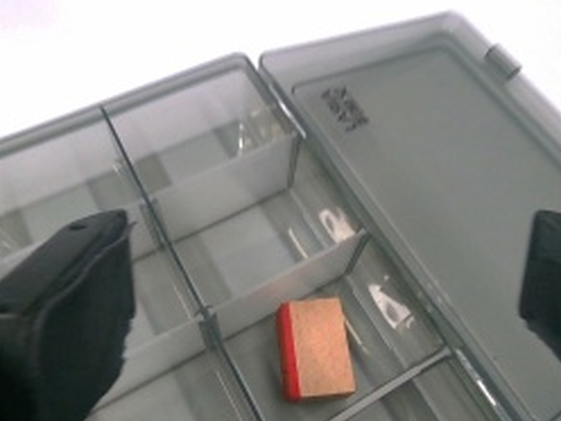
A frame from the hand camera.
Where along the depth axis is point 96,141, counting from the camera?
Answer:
approximately 20.7 cm
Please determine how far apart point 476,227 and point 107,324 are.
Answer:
approximately 18.3 cm
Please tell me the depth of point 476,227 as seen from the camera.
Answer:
approximately 22.2 cm
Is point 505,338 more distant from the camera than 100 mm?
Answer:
yep
